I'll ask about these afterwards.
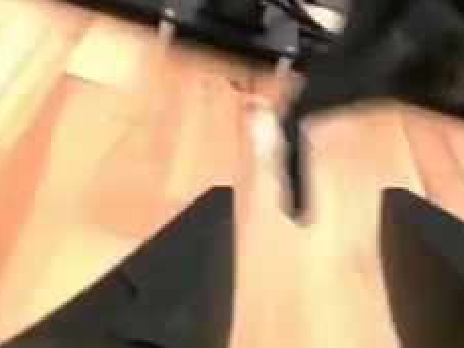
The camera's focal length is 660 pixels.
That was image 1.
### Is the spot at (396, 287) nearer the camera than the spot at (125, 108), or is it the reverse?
spot at (396, 287)

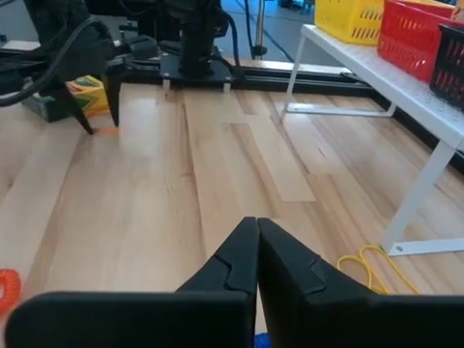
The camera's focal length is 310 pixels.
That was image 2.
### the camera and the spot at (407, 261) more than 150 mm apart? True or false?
True

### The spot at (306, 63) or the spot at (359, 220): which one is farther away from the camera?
spot at (306, 63)

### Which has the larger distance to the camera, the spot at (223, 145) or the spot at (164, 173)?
spot at (223, 145)

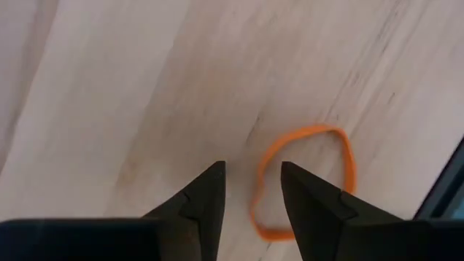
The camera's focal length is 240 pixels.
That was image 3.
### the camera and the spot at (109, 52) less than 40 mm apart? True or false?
False

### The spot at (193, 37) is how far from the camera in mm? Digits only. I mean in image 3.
99

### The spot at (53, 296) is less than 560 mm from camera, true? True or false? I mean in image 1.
True

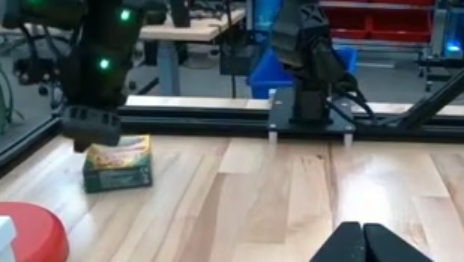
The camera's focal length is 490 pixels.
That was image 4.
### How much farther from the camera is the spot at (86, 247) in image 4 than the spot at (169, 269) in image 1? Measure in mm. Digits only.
395

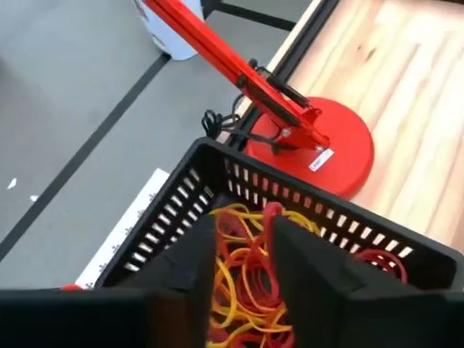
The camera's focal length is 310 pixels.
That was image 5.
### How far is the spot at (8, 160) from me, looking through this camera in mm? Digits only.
1552

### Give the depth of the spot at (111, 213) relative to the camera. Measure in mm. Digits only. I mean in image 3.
109

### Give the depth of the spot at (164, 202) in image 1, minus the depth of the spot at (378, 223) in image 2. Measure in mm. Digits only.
52

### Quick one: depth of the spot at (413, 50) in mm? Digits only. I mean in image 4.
3764

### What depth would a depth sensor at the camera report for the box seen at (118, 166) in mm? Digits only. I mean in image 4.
579

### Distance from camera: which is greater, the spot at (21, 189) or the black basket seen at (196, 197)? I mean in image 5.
spot at (21, 189)

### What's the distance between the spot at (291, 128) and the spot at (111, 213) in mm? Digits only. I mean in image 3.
92

